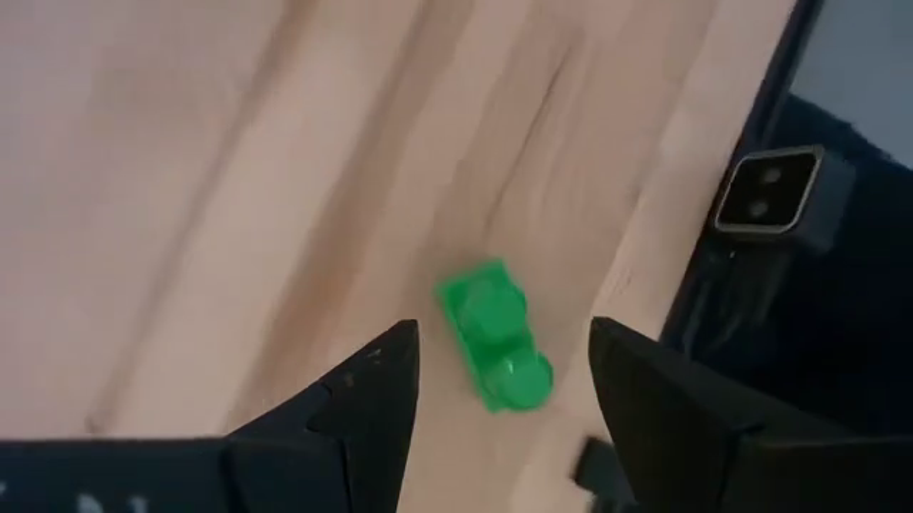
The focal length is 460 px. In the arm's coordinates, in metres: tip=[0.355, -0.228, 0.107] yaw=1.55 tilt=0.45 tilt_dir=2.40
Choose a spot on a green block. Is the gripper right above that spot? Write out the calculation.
Green block: pixel (482, 299)
Spot straight below the gripper: (411, 298)
Offset right in the picture ~ 0.022 m
Offset up in the picture ~ 0.002 m
Picture right, in the arm's axes = (cos(yaw), sin(yaw)) = (cos(1.55), sin(1.55)) = (0.021, 1.000)
Picture up, in the arm's axes = (-sin(yaw), cos(yaw)) = (-1.000, 0.021)
Move = offset right * picture right + offset up * picture up = 0.022 * (0.021, 1.000) + 0.002 * (-1.000, 0.021) = (-0.002, 0.022) m
New position = tip + move = (0.355, -0.228) + (-0.002, 0.022) = (0.353, -0.206) m
Length of the move = sqrt((-0.002)**2 + 0.022**2) = 0.022 m
Lined up (within 0.02 m)? 0.022 >= 0.02, so no
